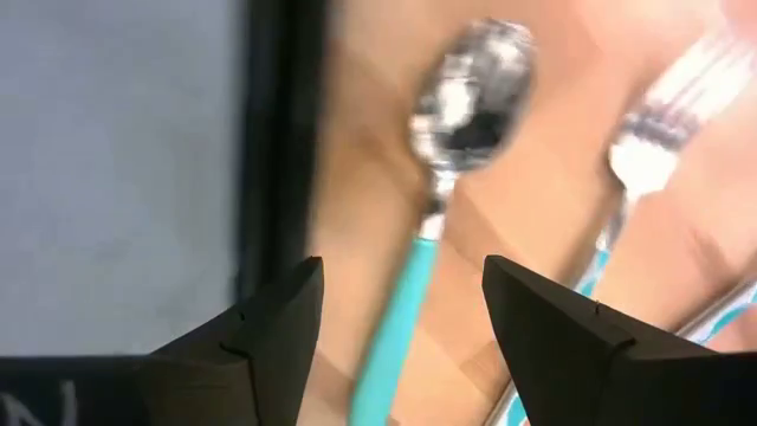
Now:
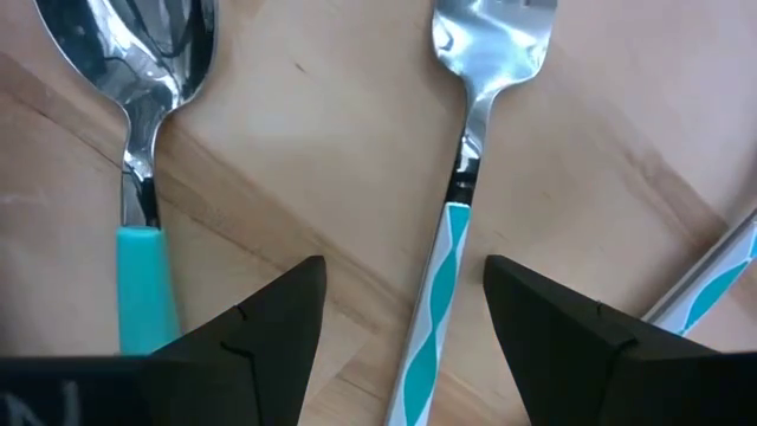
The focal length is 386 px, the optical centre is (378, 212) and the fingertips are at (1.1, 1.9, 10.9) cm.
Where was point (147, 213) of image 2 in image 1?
[433, 230]
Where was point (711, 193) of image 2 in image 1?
[736, 260]
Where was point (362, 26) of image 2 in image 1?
[572, 146]
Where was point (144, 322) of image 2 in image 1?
[409, 296]
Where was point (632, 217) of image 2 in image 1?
[688, 269]
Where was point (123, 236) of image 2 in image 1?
[419, 243]
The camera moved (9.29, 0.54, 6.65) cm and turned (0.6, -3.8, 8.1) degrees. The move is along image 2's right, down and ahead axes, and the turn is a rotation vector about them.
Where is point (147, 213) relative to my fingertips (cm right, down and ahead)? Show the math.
In image 1: (433, 230)
Lens distortion: small
With the camera's turn undone = (433, 230) rotated by (-0.6, 3.8, -8.1) degrees = (462, 224)
Parallax in x = 462 − 147 = 315 px
Pixels from centre = 462 − 378 = 84 px
Depth = (focal length × move right − pixels from centre × move ahead) ÷ parallax = (386 × 9.29 − 84 × 6.65) ÷ 315 = (3585.94 − 558.6) ÷ 315 = 3027.34 ÷ 315 = 9.6 cm
Right of the camera = (x − centre x) × depth ÷ focal length = (147 − 378) × 9.6 ÷ 386 = -5.7 cm
Down from the camera = (y − centre y) × depth ÷ focal length = (213 − 212) × 9.6 ÷ 386 = 0.0 cm
From the fingertips = (right, down, depth) − fingertips = (-5.7, 0.0, 9.6) − (1.1, 1.9, 10.9) = (-6.8, -1.9, -1.3) cm
Between the fingers? no
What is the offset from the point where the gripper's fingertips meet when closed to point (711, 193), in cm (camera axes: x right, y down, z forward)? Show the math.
In image 1: (736, 260)
Lens distortion: small
With the camera's turn undone = (736, 260) rotated by (-0.6, 3.8, -8.1) degrees = (791, 211)
Parallax in x = 791 − 711 = 80 px
Pixels from centre = 791 − 378 = 413 px
Depth = (focal length × move right − pixels from centre × move ahead) ÷ parallax = (386 × 9.29 − 413 × 6.65) ÷ 80 = (3585.94 − 2746.45) ÷ 80 = 839.49 ÷ 80 = 10.5 cm
Right of the camera = (x − centre x) × depth ÷ focal length = (711 − 378) × 10.5 ÷ 386 = 9.1 cm
Down from the camera = (y − centre y) × depth ÷ focal length = (193 − 212) × 10.5 ÷ 386 = -0.5 cm
From the fingertips = (right, down, depth) − fingertips = (9.1, -0.5, 10.5) − (1.1, 1.9, 10.9) = (8.0, -2.4, -0.4) cm
Between the fingers? no
